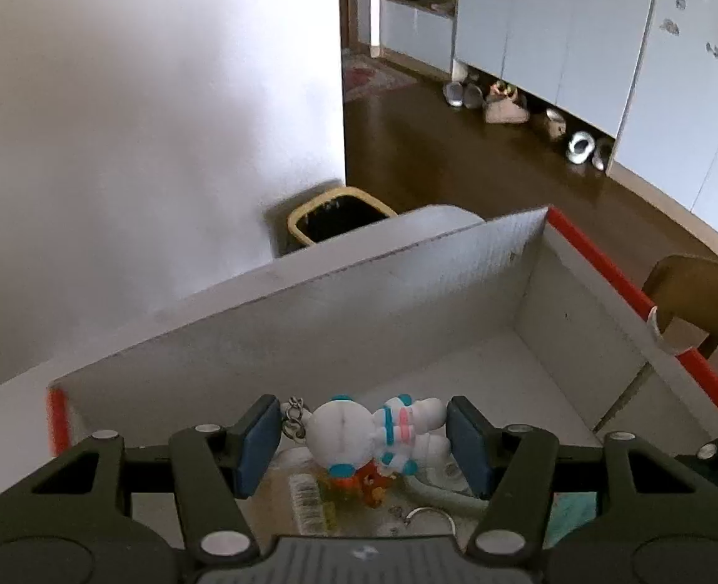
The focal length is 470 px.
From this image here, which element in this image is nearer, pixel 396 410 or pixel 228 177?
pixel 396 410

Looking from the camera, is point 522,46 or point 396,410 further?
point 522,46

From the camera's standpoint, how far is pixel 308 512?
0.626 ft

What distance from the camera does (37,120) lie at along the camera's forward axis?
0.651m

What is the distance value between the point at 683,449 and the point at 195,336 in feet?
0.787

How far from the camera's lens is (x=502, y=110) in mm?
1918

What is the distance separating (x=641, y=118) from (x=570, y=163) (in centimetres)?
39.4

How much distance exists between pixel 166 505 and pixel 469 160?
1.758 m

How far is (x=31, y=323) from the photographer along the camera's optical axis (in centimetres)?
88.4

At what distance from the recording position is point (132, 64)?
704 millimetres

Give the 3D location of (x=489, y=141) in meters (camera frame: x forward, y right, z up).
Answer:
(1.880, 0.557, 0.645)

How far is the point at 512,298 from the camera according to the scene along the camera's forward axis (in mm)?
282

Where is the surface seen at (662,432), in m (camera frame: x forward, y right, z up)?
(0.198, 0.157, -0.073)

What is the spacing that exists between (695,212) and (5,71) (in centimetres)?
204.5

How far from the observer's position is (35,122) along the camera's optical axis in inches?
25.59

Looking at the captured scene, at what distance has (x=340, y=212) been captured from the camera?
3.754ft

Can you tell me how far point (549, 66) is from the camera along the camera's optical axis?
166.4 cm

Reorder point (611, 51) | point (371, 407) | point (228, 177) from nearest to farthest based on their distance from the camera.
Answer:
point (371, 407), point (228, 177), point (611, 51)

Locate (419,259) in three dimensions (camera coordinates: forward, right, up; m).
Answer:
(0.220, 0.028, 0.015)

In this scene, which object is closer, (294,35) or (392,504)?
(392,504)

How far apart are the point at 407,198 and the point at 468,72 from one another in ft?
3.280

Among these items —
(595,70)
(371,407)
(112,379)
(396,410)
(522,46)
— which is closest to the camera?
(396,410)

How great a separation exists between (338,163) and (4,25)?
0.851 meters
